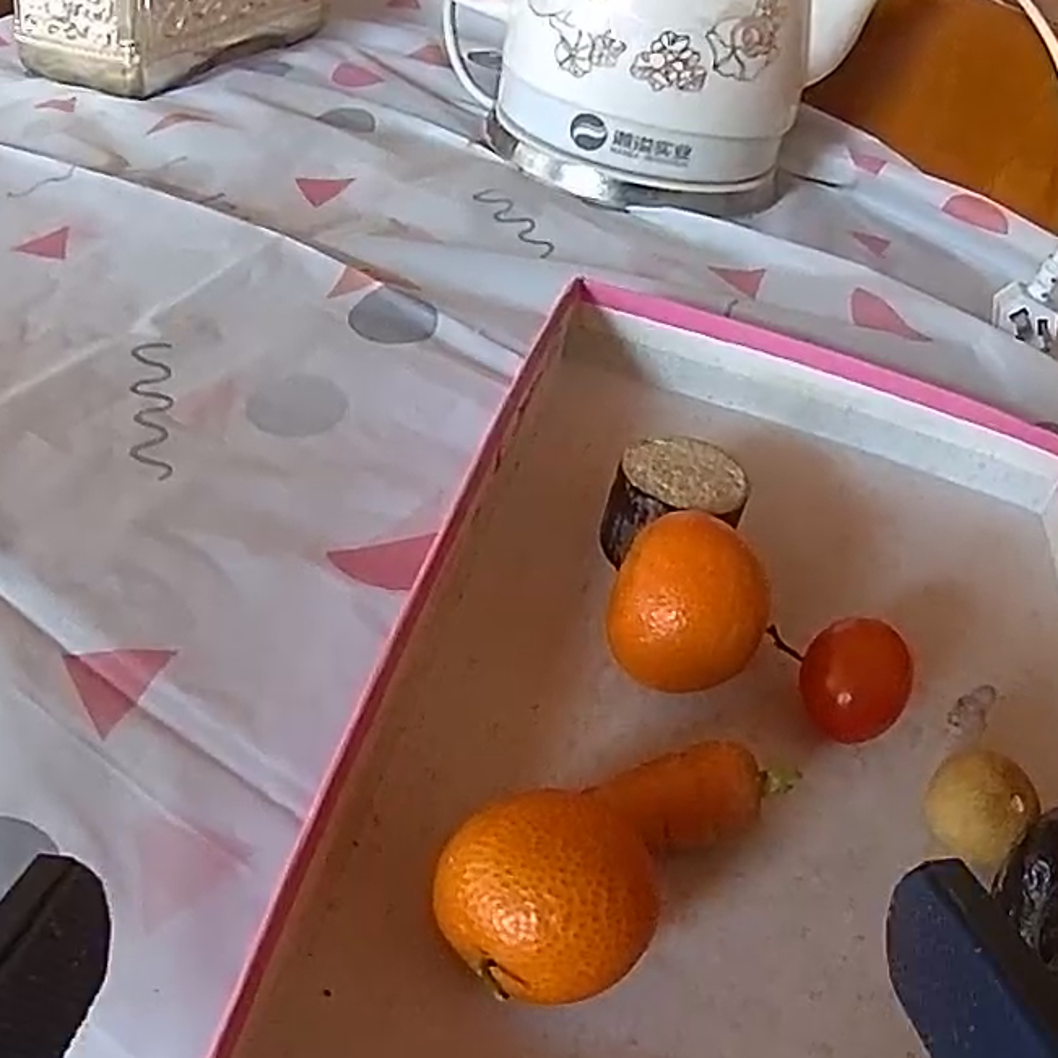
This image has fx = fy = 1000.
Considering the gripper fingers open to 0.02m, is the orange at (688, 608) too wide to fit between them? Yes.
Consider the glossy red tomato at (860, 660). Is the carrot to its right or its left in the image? Left.
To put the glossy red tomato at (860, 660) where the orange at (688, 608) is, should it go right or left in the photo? Left.
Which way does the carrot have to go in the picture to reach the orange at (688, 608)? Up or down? Up.
